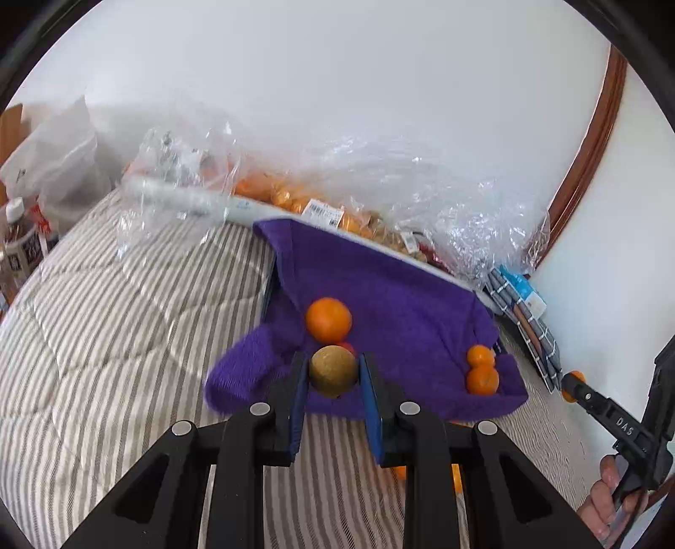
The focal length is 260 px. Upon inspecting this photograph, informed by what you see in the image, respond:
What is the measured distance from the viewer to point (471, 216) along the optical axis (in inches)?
16.19

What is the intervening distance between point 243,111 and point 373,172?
0.249m

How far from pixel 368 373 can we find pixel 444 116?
1.658 feet

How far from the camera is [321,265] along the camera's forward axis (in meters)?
0.304

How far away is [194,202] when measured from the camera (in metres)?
0.245

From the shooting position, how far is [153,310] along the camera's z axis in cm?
17.6

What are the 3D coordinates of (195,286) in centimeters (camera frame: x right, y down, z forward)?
(-12.6, -0.6, 21.3)

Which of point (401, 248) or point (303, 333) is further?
point (401, 248)

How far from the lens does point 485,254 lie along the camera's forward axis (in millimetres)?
408

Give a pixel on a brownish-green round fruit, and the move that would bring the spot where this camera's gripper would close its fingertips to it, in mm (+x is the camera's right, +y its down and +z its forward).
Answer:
(332, 370), offset (0, -1, -20)

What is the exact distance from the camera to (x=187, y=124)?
0.771ft

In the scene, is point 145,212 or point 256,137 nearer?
point 145,212

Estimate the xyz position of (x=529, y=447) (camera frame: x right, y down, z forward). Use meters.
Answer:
(0.263, 0.207, 0.224)

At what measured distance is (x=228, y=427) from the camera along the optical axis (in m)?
0.067

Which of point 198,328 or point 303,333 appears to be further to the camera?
point 303,333

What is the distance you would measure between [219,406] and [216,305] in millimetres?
96

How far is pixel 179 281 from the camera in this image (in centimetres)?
20.8

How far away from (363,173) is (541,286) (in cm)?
62.9
